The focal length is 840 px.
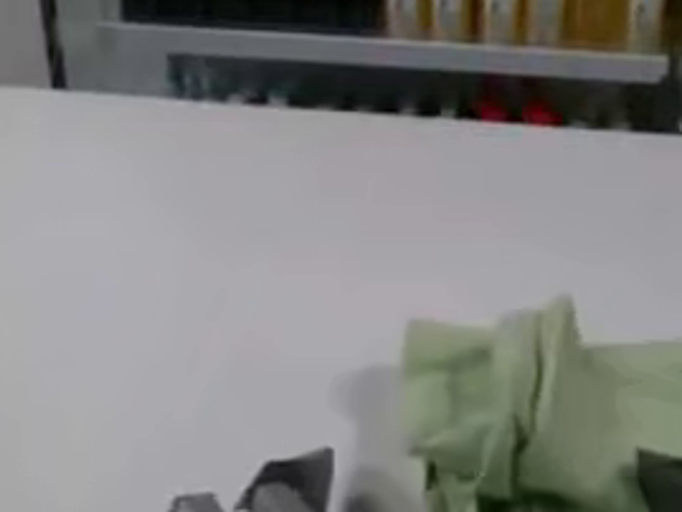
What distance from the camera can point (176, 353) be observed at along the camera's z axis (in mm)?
349

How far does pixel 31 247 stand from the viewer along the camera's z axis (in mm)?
433

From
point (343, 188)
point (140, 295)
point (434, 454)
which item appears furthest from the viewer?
point (343, 188)

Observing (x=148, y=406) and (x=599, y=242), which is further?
(x=599, y=242)

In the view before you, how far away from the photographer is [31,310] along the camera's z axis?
384mm

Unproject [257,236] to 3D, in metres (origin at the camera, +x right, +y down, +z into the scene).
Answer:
(-0.041, -0.010, 0.434)

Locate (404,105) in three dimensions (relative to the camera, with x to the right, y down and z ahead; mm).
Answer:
(117, -270, 1503)

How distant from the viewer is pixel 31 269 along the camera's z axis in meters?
0.415

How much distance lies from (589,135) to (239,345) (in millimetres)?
325

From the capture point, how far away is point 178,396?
32.5 cm

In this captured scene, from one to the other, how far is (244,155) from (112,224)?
0.113m

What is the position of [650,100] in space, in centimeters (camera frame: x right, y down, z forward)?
(51.4, -25.8, 134.1)

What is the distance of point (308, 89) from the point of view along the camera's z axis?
1556 mm

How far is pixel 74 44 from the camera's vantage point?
1.384m

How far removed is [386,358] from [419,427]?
0.051m

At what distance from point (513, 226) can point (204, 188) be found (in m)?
0.177

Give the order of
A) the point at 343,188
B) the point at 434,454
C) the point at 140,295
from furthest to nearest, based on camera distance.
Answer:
1. the point at 343,188
2. the point at 140,295
3. the point at 434,454

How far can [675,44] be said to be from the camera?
45.99 inches

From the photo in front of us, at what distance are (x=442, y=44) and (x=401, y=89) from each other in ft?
0.931

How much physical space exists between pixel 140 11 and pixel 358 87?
399 mm

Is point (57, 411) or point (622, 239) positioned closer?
point (57, 411)

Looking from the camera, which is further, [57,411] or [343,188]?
[343,188]

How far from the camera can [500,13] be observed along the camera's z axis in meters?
1.247
